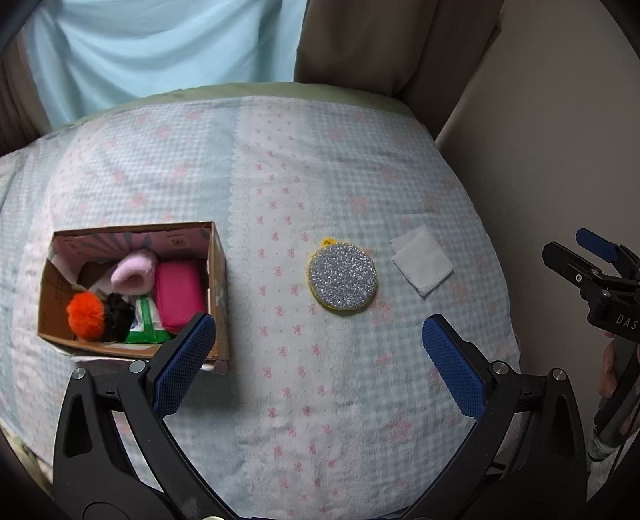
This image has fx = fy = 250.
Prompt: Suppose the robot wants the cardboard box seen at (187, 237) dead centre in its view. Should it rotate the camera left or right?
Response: left

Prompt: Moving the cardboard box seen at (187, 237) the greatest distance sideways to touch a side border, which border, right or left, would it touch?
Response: right

